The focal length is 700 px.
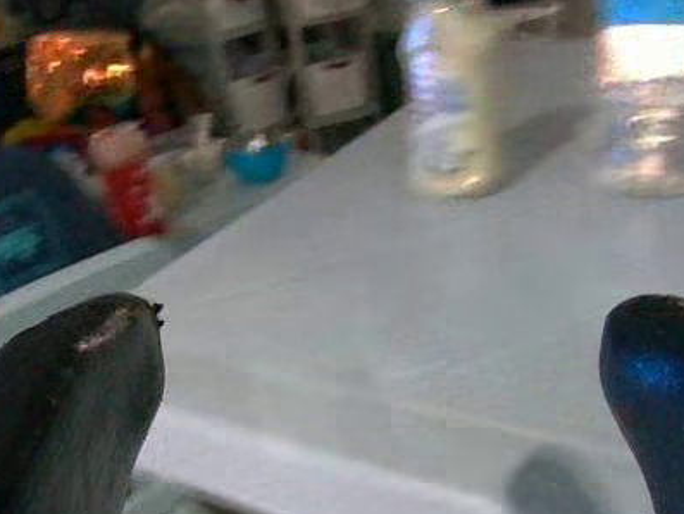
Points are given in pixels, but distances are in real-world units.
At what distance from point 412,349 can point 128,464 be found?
21.0 cm

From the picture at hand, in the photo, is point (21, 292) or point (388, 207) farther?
point (21, 292)

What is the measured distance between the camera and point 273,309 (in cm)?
34.1

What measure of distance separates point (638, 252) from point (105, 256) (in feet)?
1.862

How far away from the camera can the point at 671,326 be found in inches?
3.47

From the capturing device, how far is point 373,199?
46.2 cm

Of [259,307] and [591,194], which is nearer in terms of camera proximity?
[259,307]

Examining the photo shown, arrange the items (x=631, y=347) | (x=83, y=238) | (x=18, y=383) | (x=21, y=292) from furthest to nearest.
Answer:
1. (x=83, y=238)
2. (x=21, y=292)
3. (x=631, y=347)
4. (x=18, y=383)

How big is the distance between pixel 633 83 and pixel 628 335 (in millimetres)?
318

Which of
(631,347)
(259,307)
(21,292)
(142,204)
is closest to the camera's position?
(631,347)

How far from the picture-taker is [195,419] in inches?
10.51

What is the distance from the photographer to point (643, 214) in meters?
0.383

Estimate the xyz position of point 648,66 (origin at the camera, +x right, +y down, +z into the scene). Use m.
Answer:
(0.157, -0.097, 0.364)

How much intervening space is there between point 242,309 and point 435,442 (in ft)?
0.455

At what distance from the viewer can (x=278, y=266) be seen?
1.266 feet

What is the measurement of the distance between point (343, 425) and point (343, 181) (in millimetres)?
270

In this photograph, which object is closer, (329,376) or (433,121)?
(329,376)

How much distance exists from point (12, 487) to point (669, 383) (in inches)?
2.81

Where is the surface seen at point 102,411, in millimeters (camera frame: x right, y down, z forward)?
(-27, 17, 78)

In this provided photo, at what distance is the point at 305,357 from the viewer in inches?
11.71

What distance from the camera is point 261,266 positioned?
1.277ft

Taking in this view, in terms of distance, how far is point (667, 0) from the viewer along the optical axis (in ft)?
1.135

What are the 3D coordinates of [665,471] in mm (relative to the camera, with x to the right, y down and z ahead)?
(39, 26, 83)
